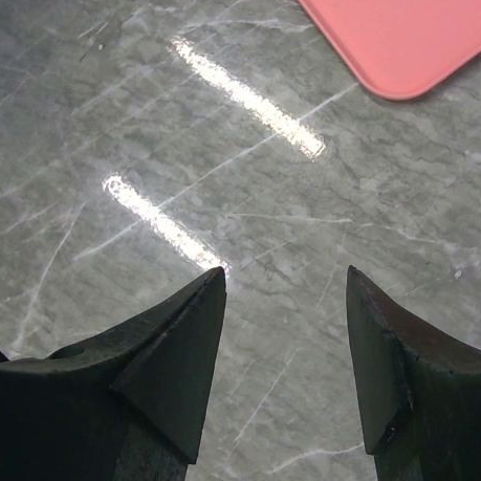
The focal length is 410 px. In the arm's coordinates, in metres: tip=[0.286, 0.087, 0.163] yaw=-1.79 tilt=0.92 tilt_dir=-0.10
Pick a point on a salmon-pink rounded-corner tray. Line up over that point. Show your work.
Salmon-pink rounded-corner tray: pixel (402, 33)
Spot straight below the gripper: (326, 260)
Error right in the picture ~ 0.056 m
Error up in the picture ~ 0.162 m
Picture right, in the arm's axes = (cos(yaw), sin(yaw)) = (cos(-1.79), sin(-1.79)) = (-0.217, -0.976)
Picture up, in the arm's axes = (-sin(yaw), cos(yaw)) = (0.976, -0.217)
Move = error right * picture right + error up * picture up = 0.056 * (-0.217, -0.976) + 0.162 * (0.976, -0.217) = (0.146, -0.090) m
Goal = tip + move = (0.286, 0.087) + (0.146, -0.090) = (0.432, -0.003) m
Distance to move = sqrt(0.146**2 + (-0.090)**2) = 0.172 m
Lined up before the move (within 0.02 m)? 0.172 >= 0.02, so no
